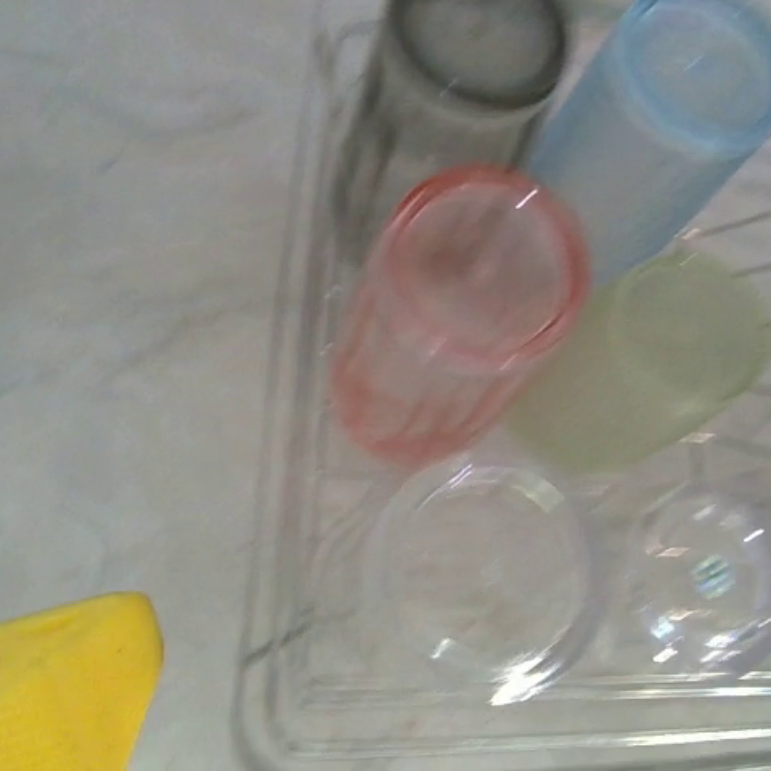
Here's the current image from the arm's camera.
you're the gripper. is the light blue cup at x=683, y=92 less than 100 millimeters from your fingertips? True or false? False.
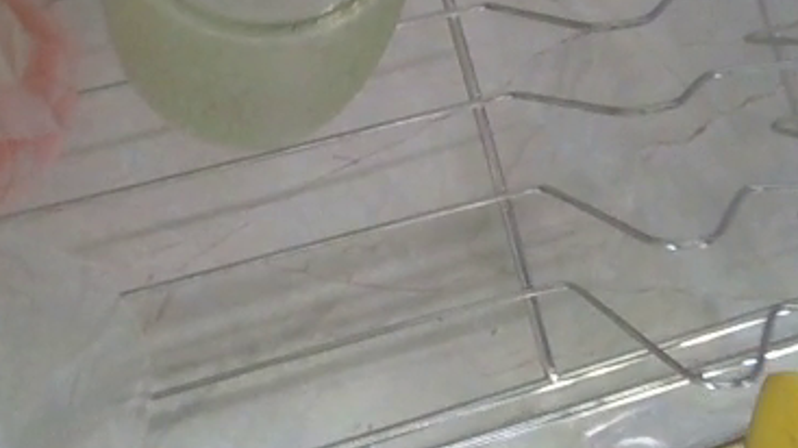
you're the gripper. is the dish rack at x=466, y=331 less than 100 millimeters from your fingertips? True or false? False.
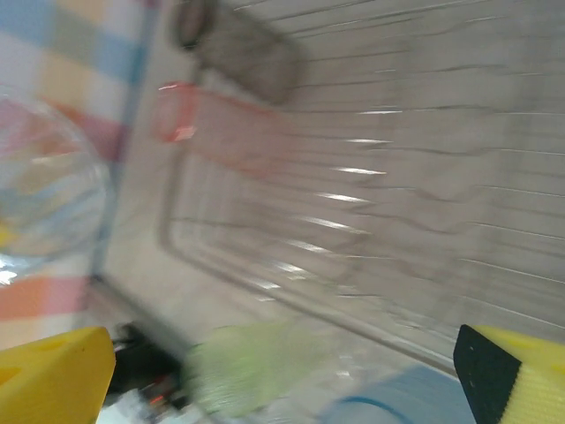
you're the gripper. is the dish rack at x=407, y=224 less than 600 millimeters from your fingertips? True or false? True.
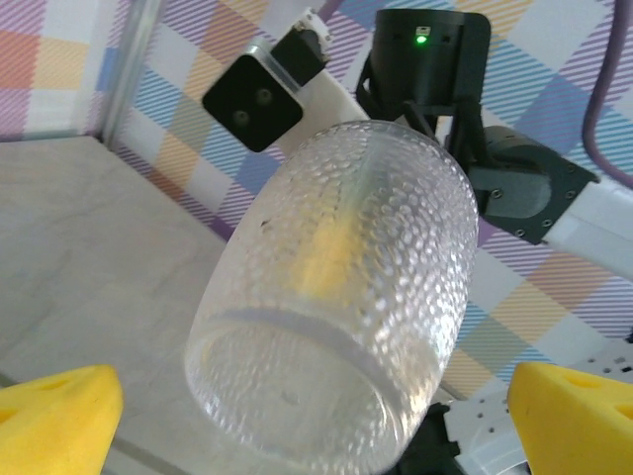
you're the gripper. is the close frosted cup less than 15 millimeters from your fingertips? True or false? False.
